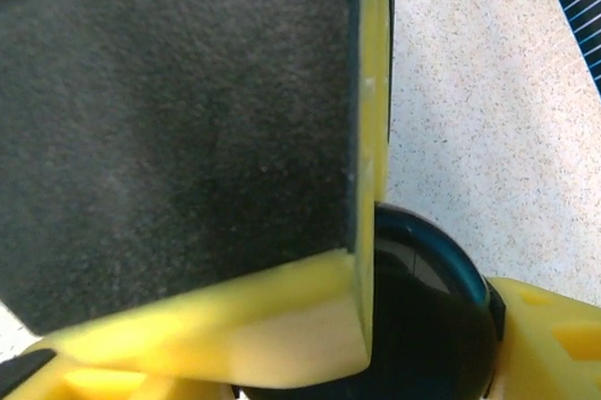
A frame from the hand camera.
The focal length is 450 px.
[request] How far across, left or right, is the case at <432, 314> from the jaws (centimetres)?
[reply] Right: 1.1 cm.
